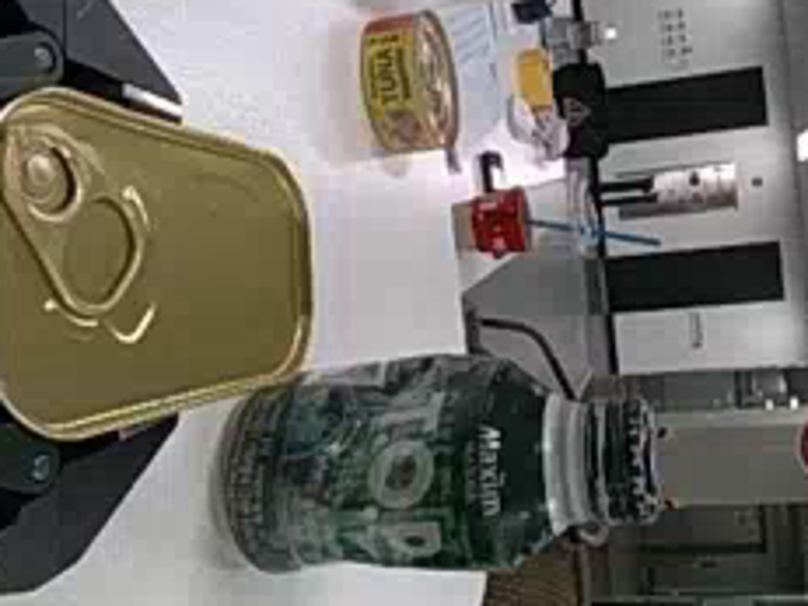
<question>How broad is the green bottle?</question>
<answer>about 64 mm</answer>
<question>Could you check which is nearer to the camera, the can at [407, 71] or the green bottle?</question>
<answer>the green bottle</answer>
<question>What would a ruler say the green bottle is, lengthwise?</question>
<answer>about 131 mm</answer>
